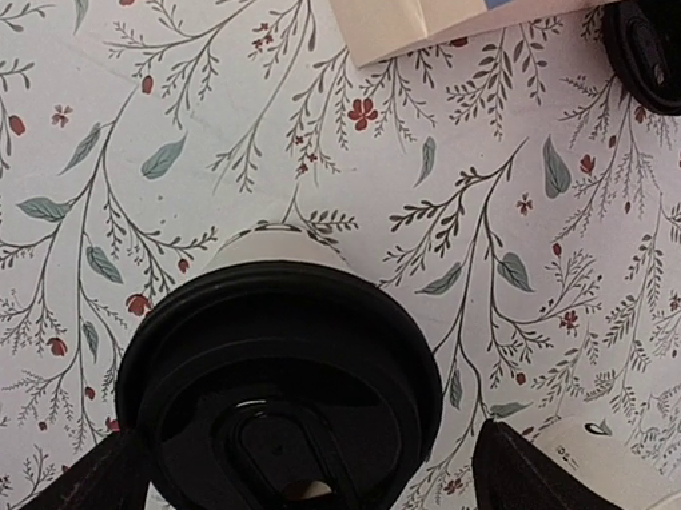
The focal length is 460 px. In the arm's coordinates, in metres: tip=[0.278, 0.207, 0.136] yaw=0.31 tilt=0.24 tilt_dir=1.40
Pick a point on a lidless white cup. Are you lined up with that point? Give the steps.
Lidless white cup: at (574, 442)
Going straight down, the gripper lands at: (307, 450)
Gap right in the image ~ 0.186 m
Gap up in the image ~ -0.128 m
Image right, in the arm's axes = (cos(yaw), sin(yaw)) = (cos(0.31), sin(0.31)) = (0.952, 0.305)
Image up, in the arm's axes = (-sin(yaw), cos(yaw)) = (-0.305, 0.952)
Move = gap right * image right + gap up * image up = 0.186 * (0.952, 0.305) + (-0.128) * (-0.305, 0.952) = (0.216, -0.065) m
Goal = tip + move = (0.278, 0.207) + (0.216, -0.065) = (0.494, 0.142) m
Distance to move = sqrt(0.216**2 + (-0.065)**2) = 0.226 m
Lined up (within 0.02 m)? 0.226 >= 0.02, so no
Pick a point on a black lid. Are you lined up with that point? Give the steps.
Black lid: at (278, 385)
Going straight down, the gripper lands at: (307, 450)
Gap right in the image ~ -0.005 m
Gap up in the image ~ 0.017 m
Image right, in the arm's axes = (cos(yaw), sin(yaw)) = (cos(0.31), sin(0.31)) = (0.952, 0.305)
Image up, in the arm's axes = (-sin(yaw), cos(yaw)) = (-0.305, 0.952)
Move = gap right * image right + gap up * image up = -0.005 * (0.952, 0.305) + 0.017 * (-0.305, 0.952) = (-0.010, 0.015) m
Goal = tip + move = (0.278, 0.207) + (-0.010, 0.015) = (0.268, 0.222) m
Distance to move = sqrt((-0.010)**2 + 0.015**2) = 0.018 m
Lined up (within 0.02 m)? 0.018 < 0.02, so yes
